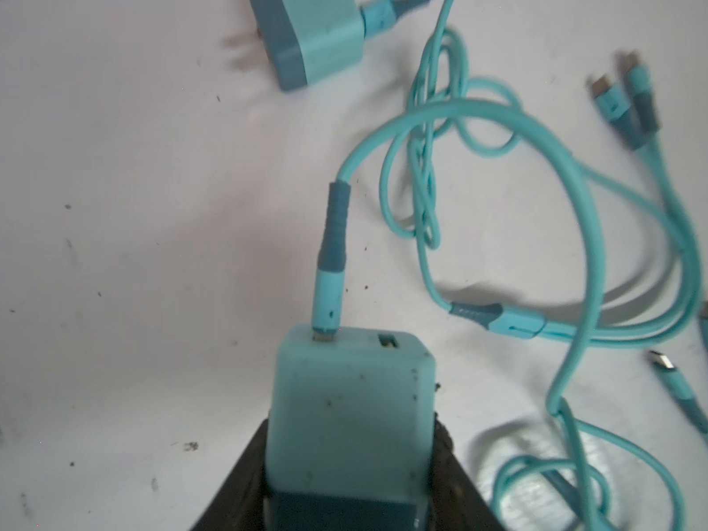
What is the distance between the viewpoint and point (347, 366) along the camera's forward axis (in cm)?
7.1

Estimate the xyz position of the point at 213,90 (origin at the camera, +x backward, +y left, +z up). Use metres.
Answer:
(-0.156, 0.076, 0.089)

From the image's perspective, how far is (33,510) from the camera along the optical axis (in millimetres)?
140

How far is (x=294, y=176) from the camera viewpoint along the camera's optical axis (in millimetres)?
153

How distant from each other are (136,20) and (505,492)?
0.296m

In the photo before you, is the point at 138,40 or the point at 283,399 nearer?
the point at 283,399

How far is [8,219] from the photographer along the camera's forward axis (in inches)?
5.95

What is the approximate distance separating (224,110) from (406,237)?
115mm

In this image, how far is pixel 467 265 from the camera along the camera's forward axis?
0.150 m

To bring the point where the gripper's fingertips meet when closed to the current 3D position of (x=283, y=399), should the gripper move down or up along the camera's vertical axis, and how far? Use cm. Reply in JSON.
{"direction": "up", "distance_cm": 1.9}

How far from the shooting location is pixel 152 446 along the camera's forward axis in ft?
0.469

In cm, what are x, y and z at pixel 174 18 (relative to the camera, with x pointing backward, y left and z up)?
(-16.0, 10.1, 12.9)

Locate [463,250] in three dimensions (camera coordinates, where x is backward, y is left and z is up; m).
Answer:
(-0.150, -0.054, 0.007)

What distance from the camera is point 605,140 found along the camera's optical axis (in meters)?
0.155

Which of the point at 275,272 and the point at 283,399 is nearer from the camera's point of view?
the point at 283,399

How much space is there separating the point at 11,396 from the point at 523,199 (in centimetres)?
27.3

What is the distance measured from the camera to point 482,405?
0.477 feet

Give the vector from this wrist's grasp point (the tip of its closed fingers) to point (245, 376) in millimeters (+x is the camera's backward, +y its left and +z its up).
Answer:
(-51, 49, -2)

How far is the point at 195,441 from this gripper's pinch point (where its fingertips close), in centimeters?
9.2

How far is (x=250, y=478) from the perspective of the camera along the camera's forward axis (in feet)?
0.227

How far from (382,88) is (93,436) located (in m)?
0.219

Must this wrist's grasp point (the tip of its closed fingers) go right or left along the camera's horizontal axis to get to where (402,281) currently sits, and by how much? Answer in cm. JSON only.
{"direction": "right", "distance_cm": 2.8}

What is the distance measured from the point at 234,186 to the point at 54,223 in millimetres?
98

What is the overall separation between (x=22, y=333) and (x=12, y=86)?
0.128 meters

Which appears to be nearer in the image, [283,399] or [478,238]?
[283,399]
